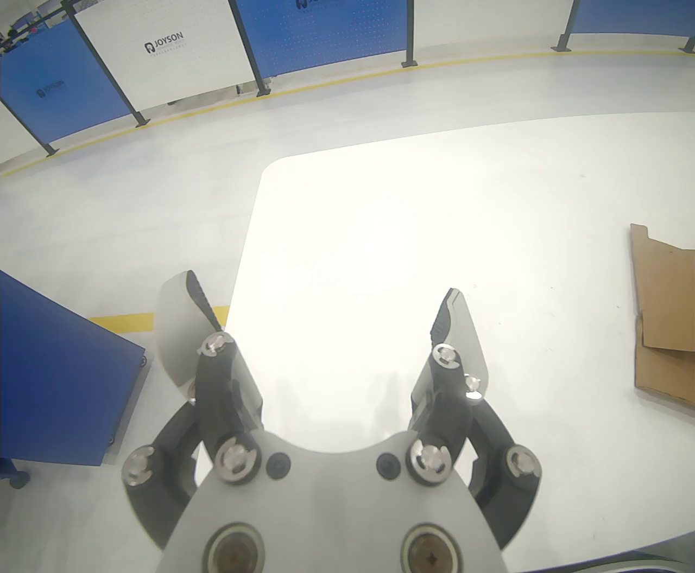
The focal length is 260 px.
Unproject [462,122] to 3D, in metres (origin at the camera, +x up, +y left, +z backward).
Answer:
(1.121, -0.860, -1.730)

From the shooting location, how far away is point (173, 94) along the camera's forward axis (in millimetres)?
2747

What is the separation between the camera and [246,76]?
262.9cm

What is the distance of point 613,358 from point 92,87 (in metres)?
4.370

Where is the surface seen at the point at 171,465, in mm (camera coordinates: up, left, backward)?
(-54, 50, -74)

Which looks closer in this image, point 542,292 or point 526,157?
point 542,292

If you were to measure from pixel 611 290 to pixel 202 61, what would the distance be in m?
3.586

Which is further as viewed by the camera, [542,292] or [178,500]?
[542,292]

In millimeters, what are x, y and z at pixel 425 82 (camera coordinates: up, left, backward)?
(1775, -769, -2177)

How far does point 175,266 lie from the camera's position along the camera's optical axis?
4.607 ft

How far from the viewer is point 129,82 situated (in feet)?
8.430

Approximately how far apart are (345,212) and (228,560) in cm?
39.6

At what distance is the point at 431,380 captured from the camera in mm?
90

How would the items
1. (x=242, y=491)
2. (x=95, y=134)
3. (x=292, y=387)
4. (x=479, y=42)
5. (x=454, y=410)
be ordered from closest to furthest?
1. (x=242, y=491)
2. (x=454, y=410)
3. (x=292, y=387)
4. (x=479, y=42)
5. (x=95, y=134)

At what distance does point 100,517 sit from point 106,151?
134.39 inches

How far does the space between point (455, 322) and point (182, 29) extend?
11.590 feet

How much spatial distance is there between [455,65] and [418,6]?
58.1cm

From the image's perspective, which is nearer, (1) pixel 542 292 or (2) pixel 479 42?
(1) pixel 542 292

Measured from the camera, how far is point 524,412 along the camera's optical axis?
0.217 m

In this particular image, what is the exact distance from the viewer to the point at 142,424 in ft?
2.969

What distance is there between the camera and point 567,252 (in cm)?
30.1

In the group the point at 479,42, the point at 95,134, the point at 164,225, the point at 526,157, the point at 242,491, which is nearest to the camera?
the point at 242,491

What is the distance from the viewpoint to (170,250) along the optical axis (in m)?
1.490
